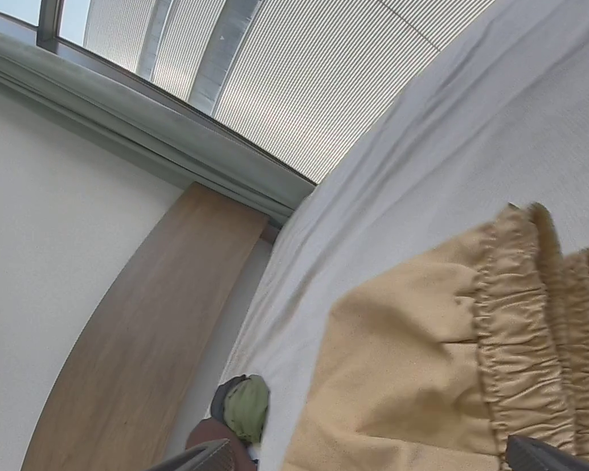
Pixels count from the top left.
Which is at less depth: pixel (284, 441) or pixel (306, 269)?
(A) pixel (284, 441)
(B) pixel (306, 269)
A
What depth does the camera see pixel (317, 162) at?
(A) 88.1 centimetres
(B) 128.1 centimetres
B
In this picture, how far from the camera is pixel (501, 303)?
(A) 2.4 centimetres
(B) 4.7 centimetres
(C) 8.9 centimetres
C
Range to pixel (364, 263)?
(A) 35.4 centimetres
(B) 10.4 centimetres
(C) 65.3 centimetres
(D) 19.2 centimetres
A
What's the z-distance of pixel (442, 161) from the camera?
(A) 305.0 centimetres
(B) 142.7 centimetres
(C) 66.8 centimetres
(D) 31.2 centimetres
D
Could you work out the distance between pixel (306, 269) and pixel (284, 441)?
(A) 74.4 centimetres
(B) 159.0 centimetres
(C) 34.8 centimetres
C
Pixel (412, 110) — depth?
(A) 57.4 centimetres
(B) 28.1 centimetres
A
